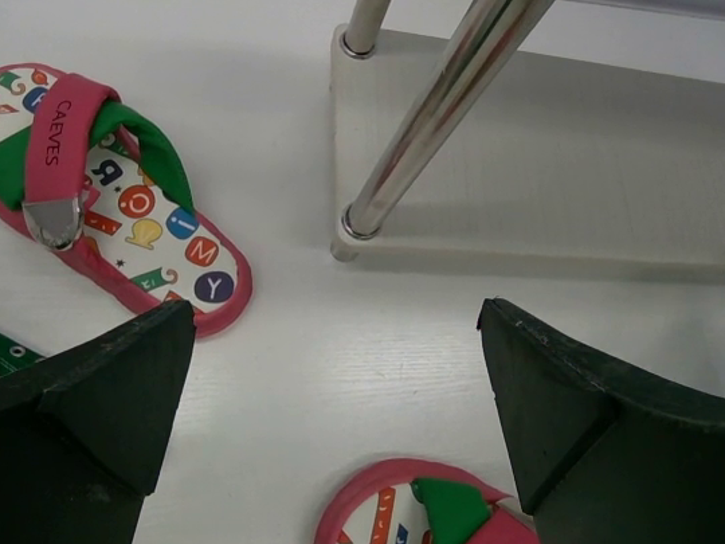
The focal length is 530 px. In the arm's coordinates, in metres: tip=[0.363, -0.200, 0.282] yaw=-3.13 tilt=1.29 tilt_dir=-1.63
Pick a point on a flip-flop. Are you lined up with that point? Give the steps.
Flip-flop: pixel (71, 167)
Spot straight below the gripper: (259, 405)
Offset right in the picture ≈ -0.135 m
Offset up in the picture ≈ 0.135 m
Picture right, in the arm's axes = (cos(yaw), sin(yaw)) = (cos(-3.13), sin(-3.13)) = (-1.000, -0.012)
Picture up, in the arm's axes = (-sin(yaw), cos(yaw)) = (0.012, -1.000)
Move = offset right · picture right + offset up · picture up = -0.135 · (-1.000, -0.012) + 0.135 · (0.012, -1.000) = (0.137, -0.133) m
Goal = tip + move = (0.363, -0.200) + (0.137, -0.133) = (0.500, -0.333) m
Distance to move = √(0.137² + (-0.133)²) = 0.191 m
Lined up (within 0.02 m)? 0.191 ≥ 0.02, so no
